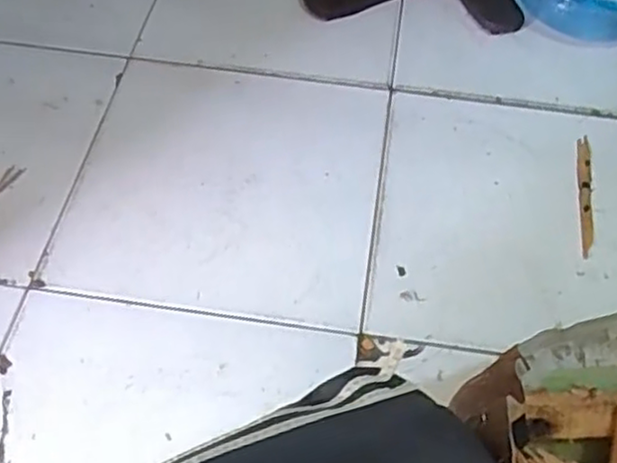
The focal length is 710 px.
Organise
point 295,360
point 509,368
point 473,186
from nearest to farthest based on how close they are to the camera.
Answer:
1. point 509,368
2. point 295,360
3. point 473,186

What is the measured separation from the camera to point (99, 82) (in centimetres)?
101.3

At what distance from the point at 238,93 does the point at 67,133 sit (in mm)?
240

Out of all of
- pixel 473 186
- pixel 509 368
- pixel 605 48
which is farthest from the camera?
pixel 605 48

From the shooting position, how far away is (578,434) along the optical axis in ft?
2.066

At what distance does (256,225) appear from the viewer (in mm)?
900

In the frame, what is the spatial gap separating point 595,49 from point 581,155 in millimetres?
227

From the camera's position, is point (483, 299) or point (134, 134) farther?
point (134, 134)

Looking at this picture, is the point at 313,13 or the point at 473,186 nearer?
the point at 473,186

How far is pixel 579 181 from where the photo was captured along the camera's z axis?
0.935m

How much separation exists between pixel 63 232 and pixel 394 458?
56.8 cm

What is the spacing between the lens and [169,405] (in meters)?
0.789

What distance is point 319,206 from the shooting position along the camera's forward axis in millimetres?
921

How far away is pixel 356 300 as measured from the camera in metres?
0.842

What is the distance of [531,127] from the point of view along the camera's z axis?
38.95 inches

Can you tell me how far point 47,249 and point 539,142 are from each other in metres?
0.659

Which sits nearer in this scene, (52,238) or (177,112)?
(52,238)

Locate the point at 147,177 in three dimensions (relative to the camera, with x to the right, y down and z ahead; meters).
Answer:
(-0.208, -0.071, 0.927)

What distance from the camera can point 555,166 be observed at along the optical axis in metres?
0.949

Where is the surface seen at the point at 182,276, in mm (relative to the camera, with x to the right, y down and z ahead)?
(-150, 53, 857)

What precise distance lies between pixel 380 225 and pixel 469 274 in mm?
127

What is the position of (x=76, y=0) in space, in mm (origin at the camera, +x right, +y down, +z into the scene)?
(-348, -346, 1069)

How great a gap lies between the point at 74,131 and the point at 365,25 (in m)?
0.485
